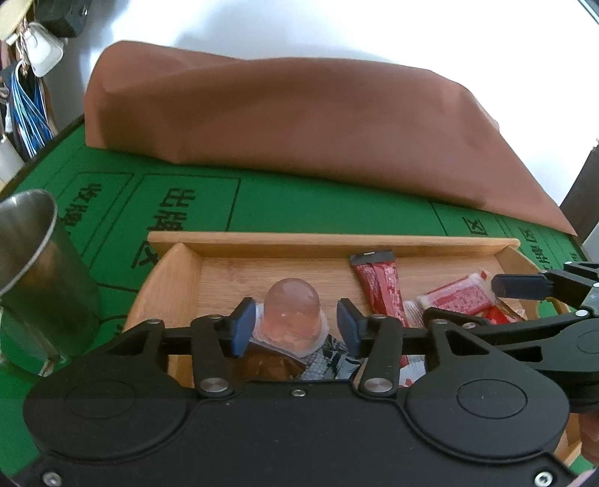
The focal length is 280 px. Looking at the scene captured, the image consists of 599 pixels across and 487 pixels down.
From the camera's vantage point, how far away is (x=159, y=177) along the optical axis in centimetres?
28.7

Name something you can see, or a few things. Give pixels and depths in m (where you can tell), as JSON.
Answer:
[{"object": "red wrapped snack bar", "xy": [454, 298], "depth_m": 0.191}, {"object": "brown cloth-covered mound", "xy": [299, 123], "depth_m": 0.309}, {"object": "long red stick packet", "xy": [378, 284], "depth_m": 0.195}, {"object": "steel cup", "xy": [37, 277]}, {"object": "pink jelly cup", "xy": [292, 314], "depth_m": 0.139}, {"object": "wooden tray", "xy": [299, 239], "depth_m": 0.210}]

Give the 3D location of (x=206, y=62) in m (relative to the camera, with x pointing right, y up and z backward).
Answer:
(-0.157, 0.300, -0.393)

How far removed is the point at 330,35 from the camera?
0.586 m

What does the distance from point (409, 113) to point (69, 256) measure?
0.412m

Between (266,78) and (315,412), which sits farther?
(266,78)

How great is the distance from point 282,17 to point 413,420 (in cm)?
78.8

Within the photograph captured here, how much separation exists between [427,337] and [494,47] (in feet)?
3.012

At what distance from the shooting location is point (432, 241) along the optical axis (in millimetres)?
230

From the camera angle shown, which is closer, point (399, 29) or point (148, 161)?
point (148, 161)

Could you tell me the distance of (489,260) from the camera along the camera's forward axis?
0.802ft

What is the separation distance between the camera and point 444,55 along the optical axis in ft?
1.920

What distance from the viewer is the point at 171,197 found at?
0.875 feet

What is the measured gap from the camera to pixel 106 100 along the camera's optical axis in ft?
0.793

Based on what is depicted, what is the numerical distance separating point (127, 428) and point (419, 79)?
1.551 ft

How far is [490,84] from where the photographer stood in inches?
24.30

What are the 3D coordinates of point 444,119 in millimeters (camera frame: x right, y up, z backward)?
(225, 181, -360)
